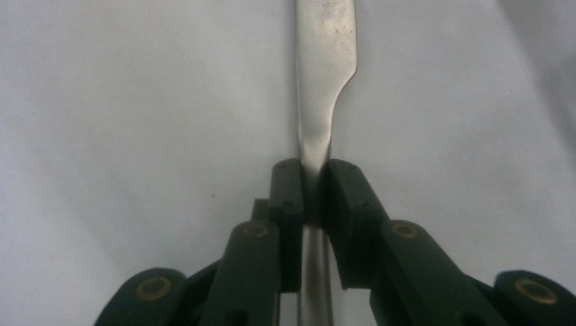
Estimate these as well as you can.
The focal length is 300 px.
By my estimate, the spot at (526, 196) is 11 cm from the camera.
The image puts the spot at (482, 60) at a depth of 11 cm.
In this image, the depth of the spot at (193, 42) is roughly 11 cm.
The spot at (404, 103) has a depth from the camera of 11 cm.
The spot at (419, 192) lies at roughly 11 cm from the camera.
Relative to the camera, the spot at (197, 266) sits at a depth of 12 cm.
